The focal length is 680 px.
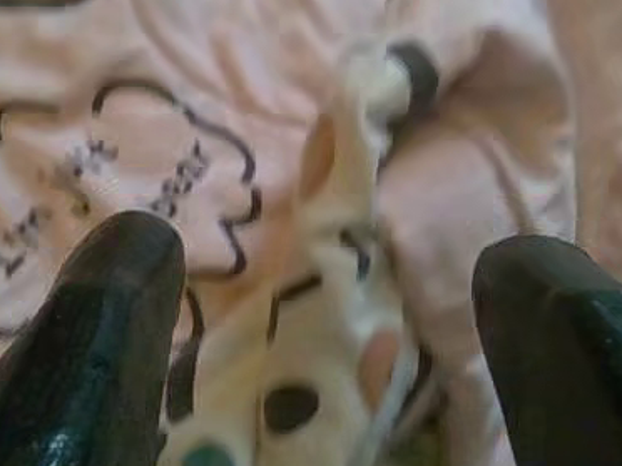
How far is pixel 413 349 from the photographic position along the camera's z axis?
0.731ft

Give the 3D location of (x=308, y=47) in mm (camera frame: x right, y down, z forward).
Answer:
(-2, -88, 321)

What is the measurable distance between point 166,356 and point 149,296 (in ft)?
0.056

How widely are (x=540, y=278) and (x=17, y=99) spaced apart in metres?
0.248

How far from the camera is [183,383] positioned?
0.232m

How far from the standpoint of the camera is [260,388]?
0.217m

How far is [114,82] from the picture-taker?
0.940 feet

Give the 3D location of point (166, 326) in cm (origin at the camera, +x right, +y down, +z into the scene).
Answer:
(-2.0, 1.3, 9.3)

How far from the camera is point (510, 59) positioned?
22.1 centimetres

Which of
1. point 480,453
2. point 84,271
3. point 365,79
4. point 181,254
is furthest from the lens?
point 480,453

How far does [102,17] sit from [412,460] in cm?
23.2

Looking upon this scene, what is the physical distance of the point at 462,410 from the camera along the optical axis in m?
0.240

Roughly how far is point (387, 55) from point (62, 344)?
0.534 feet

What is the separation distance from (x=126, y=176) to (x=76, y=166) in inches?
0.80

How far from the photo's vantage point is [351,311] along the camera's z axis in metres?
0.204

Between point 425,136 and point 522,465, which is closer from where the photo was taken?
point 522,465

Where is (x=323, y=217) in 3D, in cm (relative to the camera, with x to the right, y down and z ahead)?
(0.3, -0.4, 20.0)

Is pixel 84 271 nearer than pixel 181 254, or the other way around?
pixel 84 271

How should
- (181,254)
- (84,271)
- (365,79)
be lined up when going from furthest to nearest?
(365,79) → (181,254) → (84,271)

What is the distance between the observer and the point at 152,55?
0.295 metres

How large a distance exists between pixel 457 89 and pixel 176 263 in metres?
0.148

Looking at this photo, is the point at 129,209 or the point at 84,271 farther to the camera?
the point at 129,209

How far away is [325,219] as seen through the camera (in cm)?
20.0
